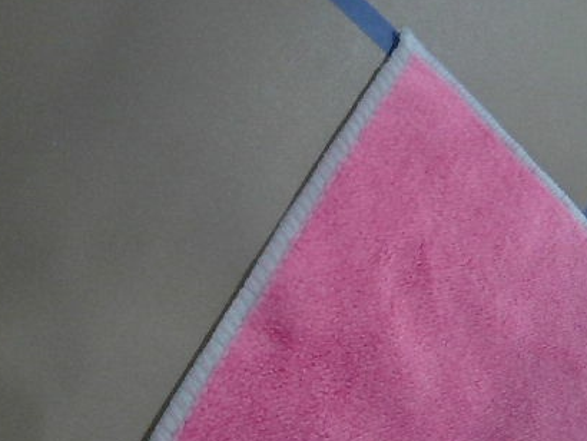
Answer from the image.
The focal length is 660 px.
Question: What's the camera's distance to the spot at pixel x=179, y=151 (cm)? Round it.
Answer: Maybe 21 cm.

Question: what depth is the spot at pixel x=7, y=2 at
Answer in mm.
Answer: Approximately 185 mm.

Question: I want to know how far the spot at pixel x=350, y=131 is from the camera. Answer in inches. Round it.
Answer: Around 9 in.

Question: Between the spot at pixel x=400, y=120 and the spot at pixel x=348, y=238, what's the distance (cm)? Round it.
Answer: That's roughly 5 cm.

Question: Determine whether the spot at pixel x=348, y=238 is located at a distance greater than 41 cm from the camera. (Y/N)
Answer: N

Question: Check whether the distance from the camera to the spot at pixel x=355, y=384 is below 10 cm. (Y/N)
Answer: N

